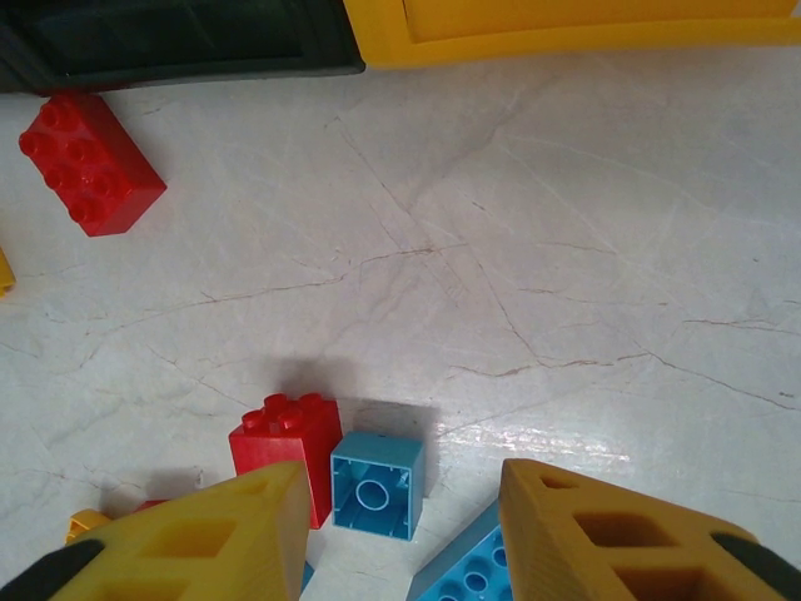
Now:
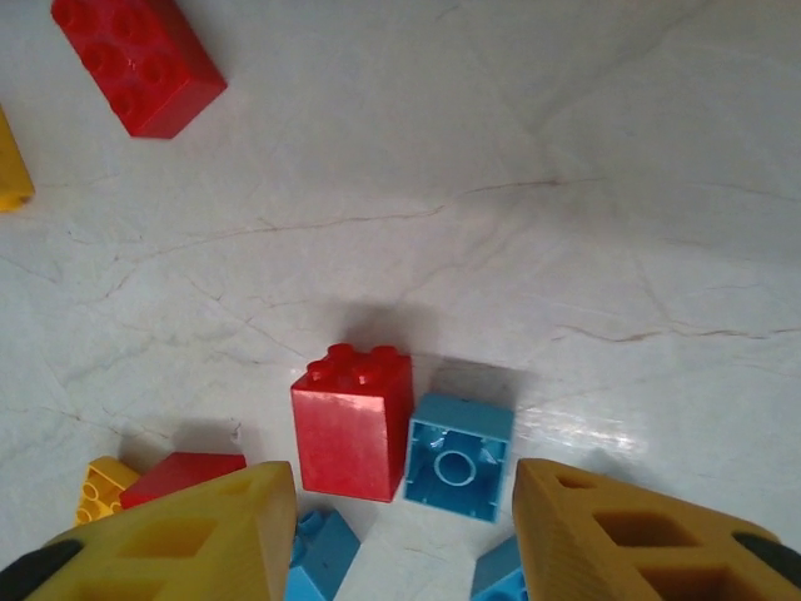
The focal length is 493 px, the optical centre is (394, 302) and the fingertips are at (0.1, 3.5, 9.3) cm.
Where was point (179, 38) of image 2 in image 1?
[123, 155]
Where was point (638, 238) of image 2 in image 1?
[501, 290]
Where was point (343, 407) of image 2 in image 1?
[272, 450]
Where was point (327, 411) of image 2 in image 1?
[259, 454]
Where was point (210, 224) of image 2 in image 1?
[162, 300]
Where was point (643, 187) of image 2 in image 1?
[498, 249]
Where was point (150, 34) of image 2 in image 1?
[98, 157]
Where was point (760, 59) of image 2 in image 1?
[566, 147]
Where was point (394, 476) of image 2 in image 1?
[323, 505]
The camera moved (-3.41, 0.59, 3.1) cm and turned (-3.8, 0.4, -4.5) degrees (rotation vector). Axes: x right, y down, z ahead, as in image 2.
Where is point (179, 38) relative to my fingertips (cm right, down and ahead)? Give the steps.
Same point in image 1: (123, 155)
Lens distortion: small
Without the rotation = (123, 155) rotated by (3.8, -0.4, 4.5) degrees = (126, 96)
Disparity in y = 96 - 38 = 58 px
Pixels from centre = 96 - 302 = -206 px
Depth = (focal length * move down - pixels from centre * move ahead) / disparity = (493 * 0.59 - (-206) * 3.1) / 58 = (290.87 - (-638.6)) / 58 = 929.47 / 58 = 16.0 cm
Right of the camera ≈ -7.1 cm
Down from the camera ≈ -8.7 cm
From the fingertips = (right, down, depth) - fingertips = (-7.1, -8.7, 16.0) - (0.1, 3.5, 9.3) = (-7.2, -12.2, 6.7) cm
Between the fingers? no
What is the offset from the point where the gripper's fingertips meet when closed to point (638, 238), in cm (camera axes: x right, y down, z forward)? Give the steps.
Same point in image 1: (501, 290)
Lens distortion: small
Without the rotation = (501, 290) rotated by (3.8, -0.4, 4.5) degrees = (500, 266)
Disparity in x = 500 - 638 = -138 px
Pixels from centre = 500 - 394 = 106 px
Depth = (focal length * move right - pixels from centre * move ahead) / disparity = (493 * (-3.41) - 106 * 3.1) / (-138) = (-1681.13 - 328.6) / (-138) = -2009.73 / (-138) = 14.6 cm
Right of the camera = (x - centre x) * depth / focal length = (638 - 394) * 14.6 / 493 = 7.2 cm
Down from the camera = (y - centre y) * depth / focal length = (238 - 302) * 14.6 / 493 = -1.9 cm
From the fingertips = (right, down, depth) - fingertips = (7.2, -1.9, 14.6) - (0.1, 3.5, 9.3) = (7.1, -5.4, 5.3) cm
Between the fingers? no
